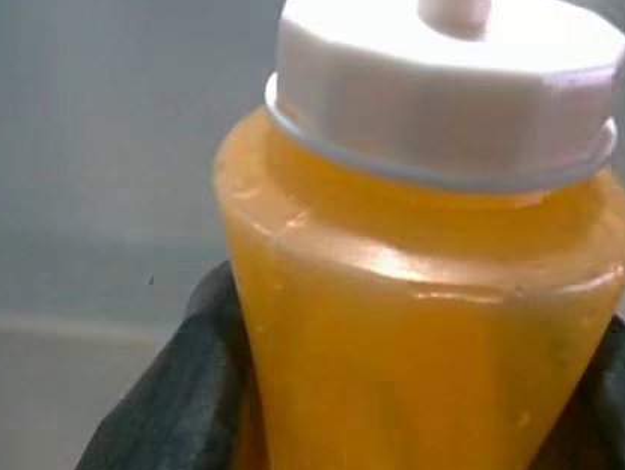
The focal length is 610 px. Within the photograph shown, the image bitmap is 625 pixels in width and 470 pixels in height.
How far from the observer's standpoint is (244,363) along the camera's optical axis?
0.219 feet

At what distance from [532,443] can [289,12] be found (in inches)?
2.11

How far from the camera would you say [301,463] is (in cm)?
7.0

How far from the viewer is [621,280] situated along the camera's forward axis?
0.061 meters

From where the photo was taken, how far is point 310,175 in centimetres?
6.1

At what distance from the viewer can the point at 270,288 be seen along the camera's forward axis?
61mm

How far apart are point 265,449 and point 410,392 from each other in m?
0.024

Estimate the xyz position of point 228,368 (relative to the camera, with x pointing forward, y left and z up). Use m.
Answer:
(0.064, 0.009, -0.014)

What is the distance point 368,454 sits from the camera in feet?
0.212

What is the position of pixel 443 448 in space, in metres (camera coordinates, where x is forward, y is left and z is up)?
(0.063, -0.014, -0.023)

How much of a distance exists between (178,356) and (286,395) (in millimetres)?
12

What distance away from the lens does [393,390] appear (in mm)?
59

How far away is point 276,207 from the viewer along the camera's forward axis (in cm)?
6.2

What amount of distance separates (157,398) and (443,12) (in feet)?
0.156

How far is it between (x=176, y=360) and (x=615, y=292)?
0.151 feet

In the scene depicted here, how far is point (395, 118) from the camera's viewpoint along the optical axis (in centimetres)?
5.6

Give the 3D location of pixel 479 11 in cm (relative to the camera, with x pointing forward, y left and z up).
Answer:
(6.0, -1.6, 2.2)
